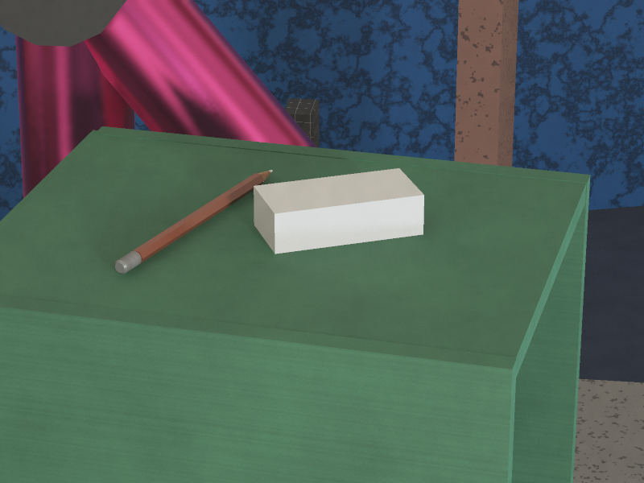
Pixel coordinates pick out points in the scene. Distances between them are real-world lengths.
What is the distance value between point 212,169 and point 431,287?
0.187 m

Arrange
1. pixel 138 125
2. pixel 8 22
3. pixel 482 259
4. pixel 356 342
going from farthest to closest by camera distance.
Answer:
1. pixel 138 125
2. pixel 8 22
3. pixel 482 259
4. pixel 356 342

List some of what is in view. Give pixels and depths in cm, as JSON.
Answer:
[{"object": "block", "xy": [338, 210], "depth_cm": 104.8}]

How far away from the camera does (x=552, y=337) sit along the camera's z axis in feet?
3.845

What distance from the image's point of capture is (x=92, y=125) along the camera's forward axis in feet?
4.369

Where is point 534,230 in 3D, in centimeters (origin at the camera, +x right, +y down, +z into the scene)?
(10.8, -0.6, 107.3)

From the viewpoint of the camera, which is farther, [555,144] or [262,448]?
[555,144]

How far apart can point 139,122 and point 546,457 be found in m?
3.375

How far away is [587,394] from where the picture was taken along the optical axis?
2083 millimetres

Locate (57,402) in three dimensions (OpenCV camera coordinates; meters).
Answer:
(-0.126, 0.077, 1.005)

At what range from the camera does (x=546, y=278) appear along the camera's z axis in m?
1.021

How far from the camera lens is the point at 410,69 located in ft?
15.064

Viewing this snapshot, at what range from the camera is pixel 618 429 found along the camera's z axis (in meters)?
2.018

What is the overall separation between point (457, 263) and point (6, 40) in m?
3.452

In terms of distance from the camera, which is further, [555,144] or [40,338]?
[555,144]

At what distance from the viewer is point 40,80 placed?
132.2 centimetres

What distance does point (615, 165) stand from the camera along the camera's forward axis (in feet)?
15.703

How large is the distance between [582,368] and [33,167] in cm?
285.8
